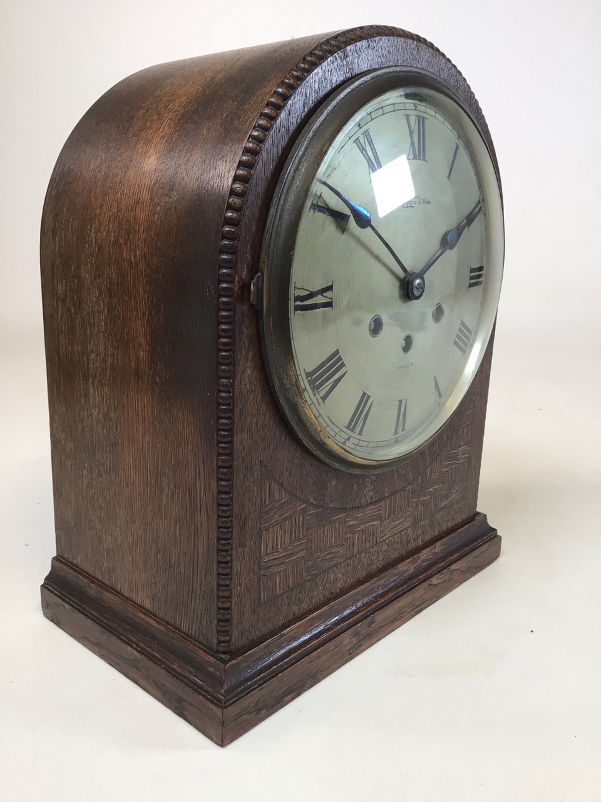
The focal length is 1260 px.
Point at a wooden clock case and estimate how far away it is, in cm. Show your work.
Location: (205, 412)
Edge pixels: (180, 61), (257, 720)
Span in pixels = sqrt((257 - 180)^2 + (720 - 61)^2) = 663 px
Real span ≈ 34.6 cm
Depth = focal length * real span / span in pixels = 1260 * 34.6 / 663 = 65.8 cm
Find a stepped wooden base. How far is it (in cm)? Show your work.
Location: (272, 658)
Edge pixels: (93, 651), (497, 555)
Span in pixels = sqrt((497 - 93)^2 + (651 - 555)^2) = 415 px
Real span ≈ 22.7 cm
Depth = focal length * real span / span in pixels = 1260 * 22.7 / 415 = 68.9 cm
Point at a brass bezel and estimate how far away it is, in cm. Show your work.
Location: (285, 250)
Edge pixels: (317, 455), (387, 67)
Span in pixels = sqrt((387 - 317)^2 + (455 - 67)^2) = 394 px
Real span ≈ 19.2 cm
Depth = focal length * real span / span in pixels = 1260 * 19.2 / 394 = 61.4 cm
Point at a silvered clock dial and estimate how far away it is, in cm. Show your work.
Location: (380, 270)
Edge pixels: (355, 469), (406, 71)
Span in pixels = sqrt((406 - 355)^2 + (469 - 71)^2) = 401 px
Real span ≈ 20.9 cm
Depth = focal length * real span / span in pixels = 1260 * 20.9 / 401 = 65.7 cm
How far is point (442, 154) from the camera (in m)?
0.68
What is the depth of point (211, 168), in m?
0.60
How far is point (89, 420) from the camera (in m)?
0.70
